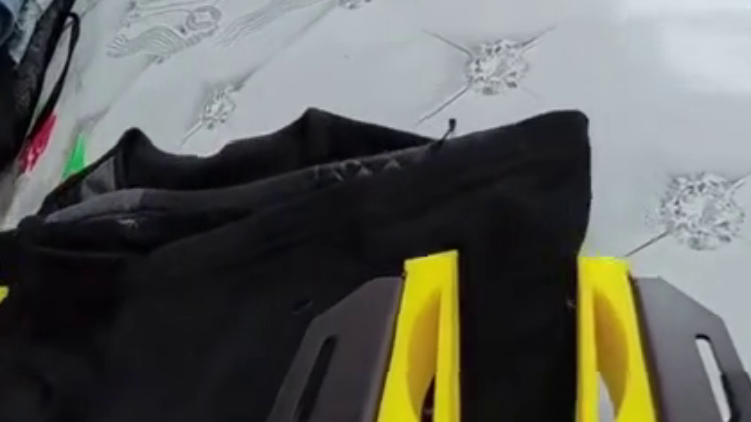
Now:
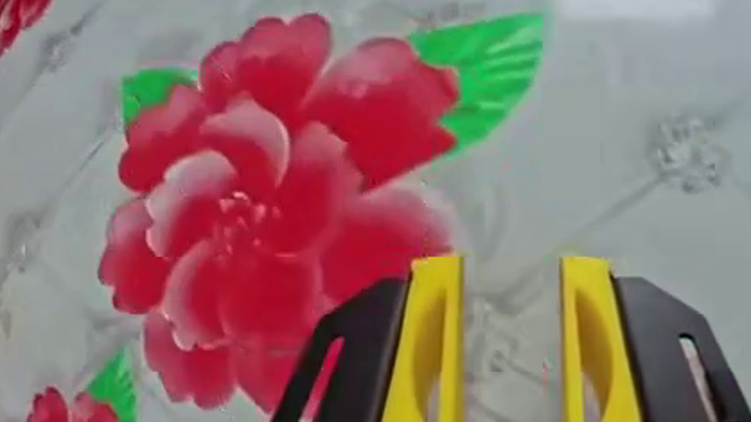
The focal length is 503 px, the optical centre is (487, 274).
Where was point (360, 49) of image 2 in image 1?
out of view
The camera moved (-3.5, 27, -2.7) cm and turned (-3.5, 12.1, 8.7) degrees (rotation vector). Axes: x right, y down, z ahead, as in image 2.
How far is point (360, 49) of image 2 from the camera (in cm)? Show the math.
Match in image 1: out of view, so can't triangulate
Depth ≈ 21.4 cm
